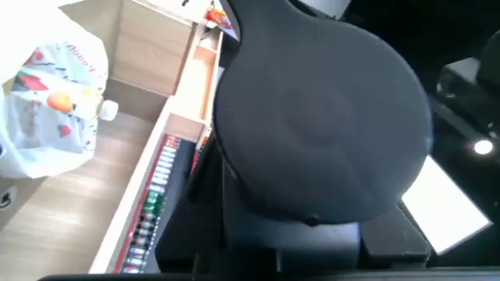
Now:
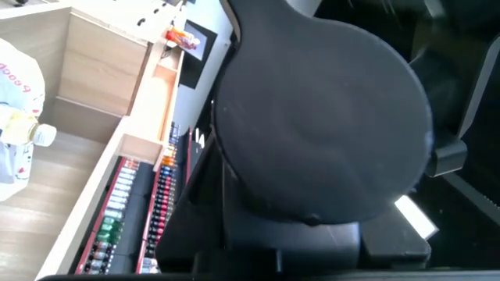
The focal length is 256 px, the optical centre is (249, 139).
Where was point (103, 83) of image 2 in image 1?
[152, 63]
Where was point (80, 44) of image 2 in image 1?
[131, 27]
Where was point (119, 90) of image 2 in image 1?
[166, 71]
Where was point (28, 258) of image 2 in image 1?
[95, 220]
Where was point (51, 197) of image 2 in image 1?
[110, 169]
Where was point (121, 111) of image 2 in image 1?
[167, 90]
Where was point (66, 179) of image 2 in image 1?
[122, 154]
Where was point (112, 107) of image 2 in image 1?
[159, 87]
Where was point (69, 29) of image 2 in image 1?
[122, 11]
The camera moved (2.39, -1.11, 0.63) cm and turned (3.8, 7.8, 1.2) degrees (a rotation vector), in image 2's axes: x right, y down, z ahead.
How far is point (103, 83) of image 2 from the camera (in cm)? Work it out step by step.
Match in image 1: (152, 63)
Lens distortion: small
Corrected for the turn = (152, 63) rotated by (-3.8, -7.8, -1.2) degrees = (110, 79)
Parallax in x = 110 − 103 = 7 px, too small to triangulate
Estimated depth ≈ 93.4 cm
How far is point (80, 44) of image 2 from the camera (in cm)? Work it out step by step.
Match in image 1: (131, 27)
Lens distortion: small
Corrected for the turn = (131, 27) rotated by (-3.8, -7.8, -1.2) degrees = (87, 42)
Parallax in x = 87 − 80 = 7 px, too small to triangulate
Estimated depth ≈ 86.2 cm
